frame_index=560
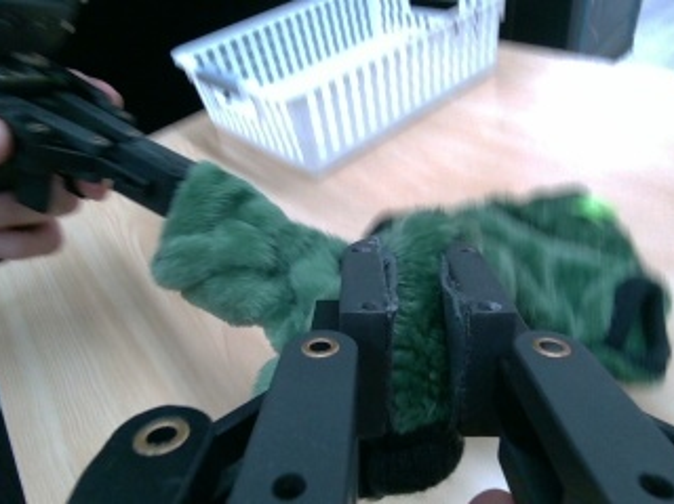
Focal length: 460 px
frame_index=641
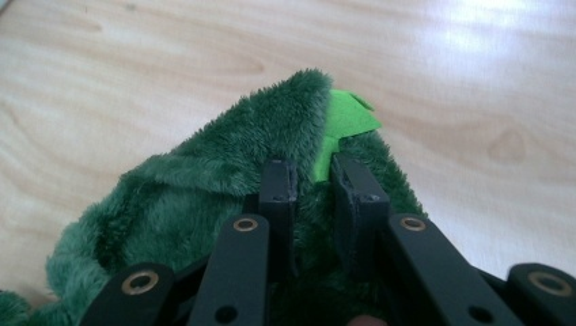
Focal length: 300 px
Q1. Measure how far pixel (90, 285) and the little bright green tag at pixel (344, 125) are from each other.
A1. 0.093 m.

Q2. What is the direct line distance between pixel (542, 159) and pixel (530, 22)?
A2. 0.066 m.

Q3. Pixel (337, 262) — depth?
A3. 0.086 m.

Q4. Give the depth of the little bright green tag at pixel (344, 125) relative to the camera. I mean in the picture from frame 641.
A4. 0.100 m.

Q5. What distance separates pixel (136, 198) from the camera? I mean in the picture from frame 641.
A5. 0.102 m.

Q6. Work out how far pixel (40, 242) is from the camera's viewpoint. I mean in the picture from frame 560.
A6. 0.259 m.

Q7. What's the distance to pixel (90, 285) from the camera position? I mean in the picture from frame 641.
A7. 0.087 m.

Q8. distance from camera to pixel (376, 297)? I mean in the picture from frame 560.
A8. 0.080 m.

